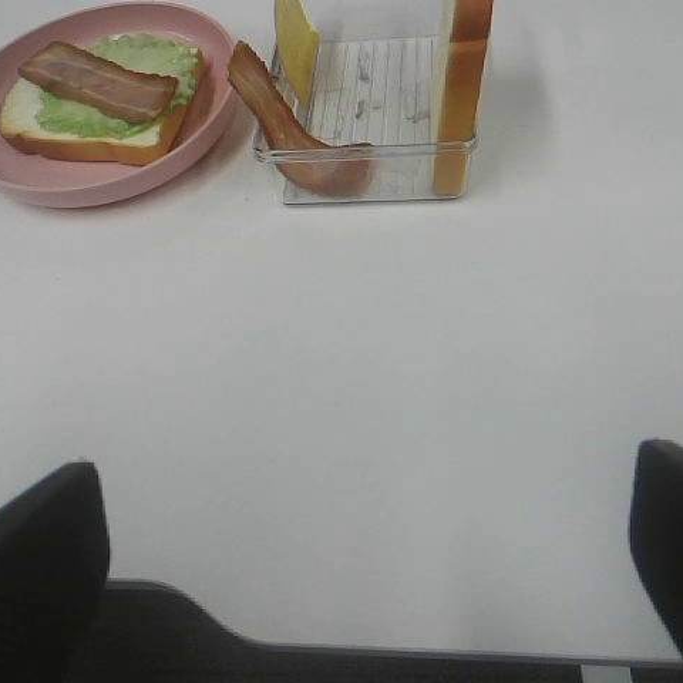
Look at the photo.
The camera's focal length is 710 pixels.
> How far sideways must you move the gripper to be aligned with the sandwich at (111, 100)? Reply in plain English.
16.0 centimeters left.
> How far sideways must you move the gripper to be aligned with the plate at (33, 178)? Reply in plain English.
21.3 centimeters left.
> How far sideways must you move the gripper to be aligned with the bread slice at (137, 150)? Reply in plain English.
13.7 centimeters left.
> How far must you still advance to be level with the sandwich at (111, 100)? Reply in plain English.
That'd be 41.3 centimeters.
